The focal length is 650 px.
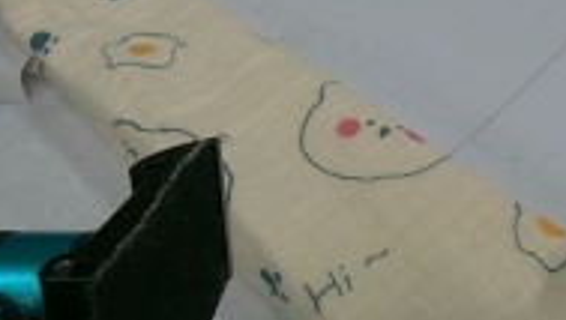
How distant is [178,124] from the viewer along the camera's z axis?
22.8 cm

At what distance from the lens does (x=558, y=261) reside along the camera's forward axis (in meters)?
0.170

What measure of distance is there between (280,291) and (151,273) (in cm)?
10.8

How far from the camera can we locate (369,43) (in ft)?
0.863

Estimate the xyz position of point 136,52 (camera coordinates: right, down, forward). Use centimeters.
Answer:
(-5.4, -4.1, 26.0)

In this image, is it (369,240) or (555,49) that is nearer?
(369,240)

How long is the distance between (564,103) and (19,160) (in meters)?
0.215

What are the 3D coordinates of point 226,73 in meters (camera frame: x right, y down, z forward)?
(-0.019, -0.032, 0.243)

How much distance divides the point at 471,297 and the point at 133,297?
0.116 metres

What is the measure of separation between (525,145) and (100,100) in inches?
6.00

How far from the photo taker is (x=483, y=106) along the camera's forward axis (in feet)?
0.749

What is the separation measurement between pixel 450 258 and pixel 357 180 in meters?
0.039

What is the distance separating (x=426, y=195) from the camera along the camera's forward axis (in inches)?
7.57

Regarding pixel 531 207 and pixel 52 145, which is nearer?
pixel 531 207

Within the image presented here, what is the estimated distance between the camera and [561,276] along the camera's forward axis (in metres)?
0.166

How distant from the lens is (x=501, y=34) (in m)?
0.246

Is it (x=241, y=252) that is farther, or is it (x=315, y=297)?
(x=241, y=252)

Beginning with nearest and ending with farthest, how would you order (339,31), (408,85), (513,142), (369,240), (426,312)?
(426,312)
(369,240)
(513,142)
(408,85)
(339,31)

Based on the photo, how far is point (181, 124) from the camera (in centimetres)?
22.7

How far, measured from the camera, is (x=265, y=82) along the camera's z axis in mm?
235

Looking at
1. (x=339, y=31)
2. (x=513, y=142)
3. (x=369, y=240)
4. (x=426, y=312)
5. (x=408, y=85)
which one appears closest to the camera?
(x=426, y=312)

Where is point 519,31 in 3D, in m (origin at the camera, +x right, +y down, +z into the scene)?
(0.093, -0.051, 0.244)
